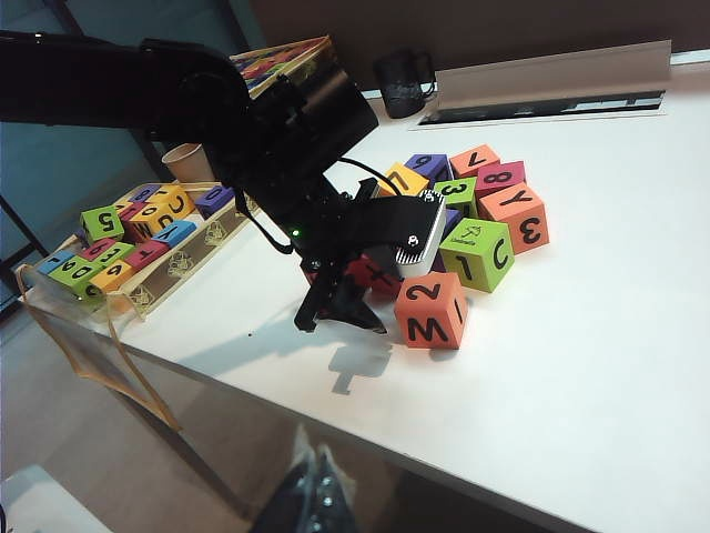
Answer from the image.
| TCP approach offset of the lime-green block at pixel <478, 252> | 35 centimetres |
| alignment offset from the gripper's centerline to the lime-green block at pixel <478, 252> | 11 centimetres right, 16 centimetres down |
